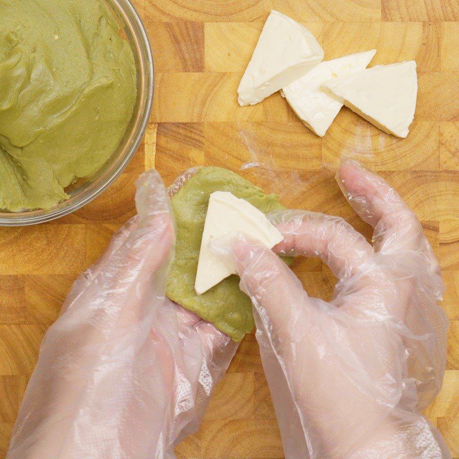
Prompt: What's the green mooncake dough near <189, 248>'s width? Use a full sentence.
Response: To fit around the green mooncake dough near <189, 248>, the fingers should spread 87 mm.

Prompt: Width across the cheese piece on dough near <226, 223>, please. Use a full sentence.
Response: To fit around the cheese piece on dough near <226, 223>, the fingers should spread 37 mm.

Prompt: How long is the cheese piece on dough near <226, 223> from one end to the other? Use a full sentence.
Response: The length of the cheese piece on dough near <226, 223> is about 54 mm.

